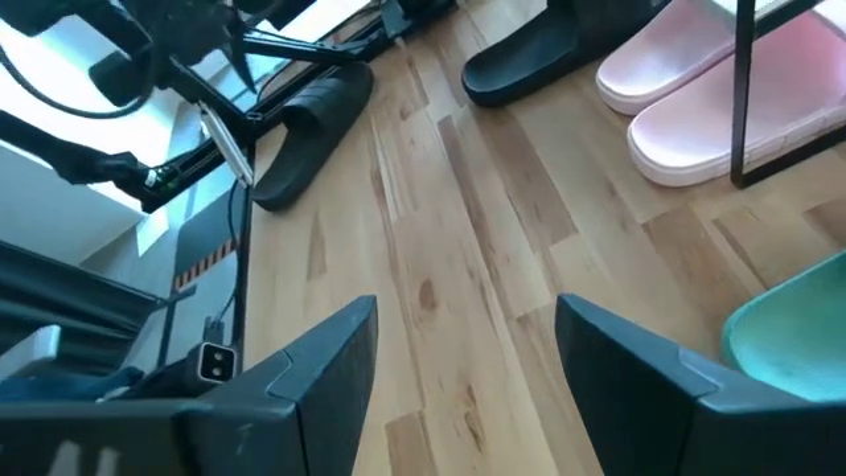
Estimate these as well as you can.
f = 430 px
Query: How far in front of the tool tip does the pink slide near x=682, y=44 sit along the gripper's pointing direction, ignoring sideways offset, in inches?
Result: ~12.7 inches
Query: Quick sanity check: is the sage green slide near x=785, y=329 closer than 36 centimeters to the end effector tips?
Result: yes
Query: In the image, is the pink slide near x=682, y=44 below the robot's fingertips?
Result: no
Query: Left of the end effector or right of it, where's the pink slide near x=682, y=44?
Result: right
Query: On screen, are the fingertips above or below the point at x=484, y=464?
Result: above
